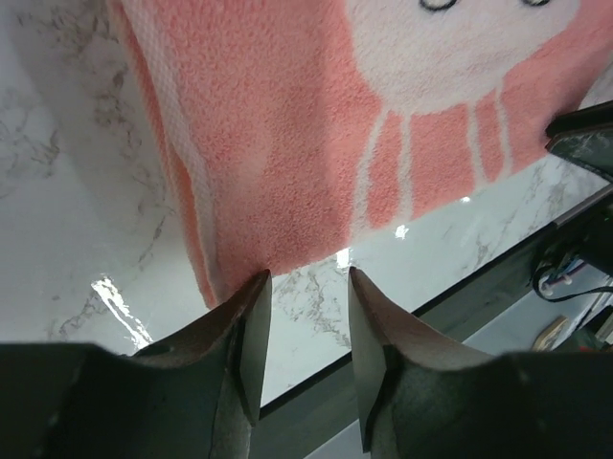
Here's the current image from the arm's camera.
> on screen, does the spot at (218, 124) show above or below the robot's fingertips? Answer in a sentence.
The spot at (218, 124) appears above the robot's fingertips in the photo.
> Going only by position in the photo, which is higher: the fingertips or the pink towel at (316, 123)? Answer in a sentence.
In the photo, the pink towel at (316, 123) appears higher than the fingertips.
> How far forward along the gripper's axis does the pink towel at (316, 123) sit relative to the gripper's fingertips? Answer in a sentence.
Along the tool axis, the pink towel at (316, 123) sits beyond the tool tip by 2.8 cm.
